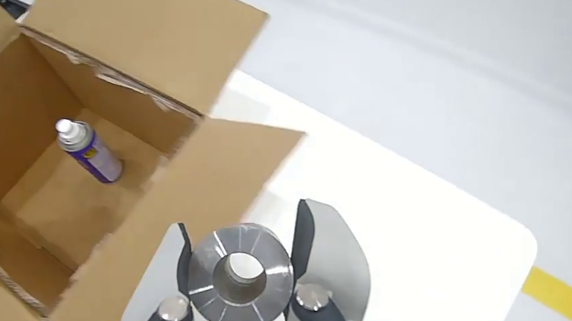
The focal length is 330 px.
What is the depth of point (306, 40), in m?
1.344
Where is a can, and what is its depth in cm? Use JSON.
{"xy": [77, 136], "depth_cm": 38.8}
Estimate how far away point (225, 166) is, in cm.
26.5
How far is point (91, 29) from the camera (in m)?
0.369
